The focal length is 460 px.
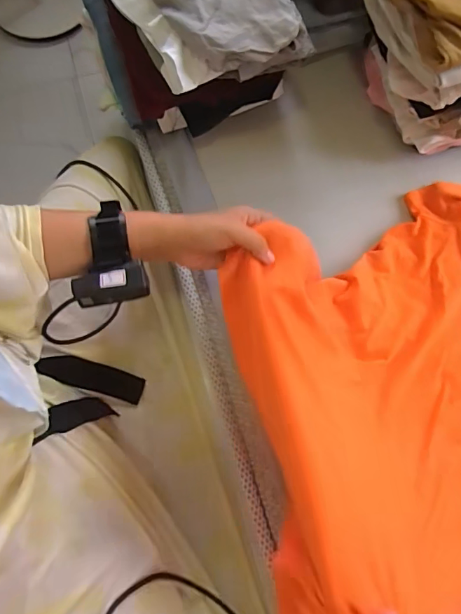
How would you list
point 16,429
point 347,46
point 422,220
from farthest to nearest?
point 347,46 → point 422,220 → point 16,429

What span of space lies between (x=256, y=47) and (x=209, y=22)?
6.9 cm

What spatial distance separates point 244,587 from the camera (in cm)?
62.6

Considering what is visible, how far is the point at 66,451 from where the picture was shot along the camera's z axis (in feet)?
1.66

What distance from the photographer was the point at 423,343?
0.58m

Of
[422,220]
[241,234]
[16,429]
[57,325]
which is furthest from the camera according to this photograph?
[422,220]

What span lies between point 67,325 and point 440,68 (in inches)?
19.71

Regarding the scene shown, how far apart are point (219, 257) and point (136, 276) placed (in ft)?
0.29

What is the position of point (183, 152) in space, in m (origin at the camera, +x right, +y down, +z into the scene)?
(-0.069, -0.236, 0.641)

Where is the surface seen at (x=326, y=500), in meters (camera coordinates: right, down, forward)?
(0.089, 0.166, 0.476)

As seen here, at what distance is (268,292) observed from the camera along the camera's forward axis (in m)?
0.47

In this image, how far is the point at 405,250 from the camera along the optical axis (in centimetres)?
59.2

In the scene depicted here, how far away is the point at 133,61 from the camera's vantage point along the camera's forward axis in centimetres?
53.9

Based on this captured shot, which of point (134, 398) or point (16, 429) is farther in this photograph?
point (134, 398)

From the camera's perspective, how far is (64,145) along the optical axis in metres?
1.18

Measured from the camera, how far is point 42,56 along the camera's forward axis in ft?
4.19

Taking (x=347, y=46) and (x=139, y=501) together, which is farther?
(x=347, y=46)

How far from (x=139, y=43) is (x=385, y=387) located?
1.695 ft

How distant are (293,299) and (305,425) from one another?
122mm

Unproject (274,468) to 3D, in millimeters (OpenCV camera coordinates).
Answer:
(51, 167, 571)

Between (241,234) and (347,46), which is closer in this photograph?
(241,234)

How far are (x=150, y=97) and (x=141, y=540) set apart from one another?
0.50 meters

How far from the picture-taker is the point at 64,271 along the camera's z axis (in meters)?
0.45
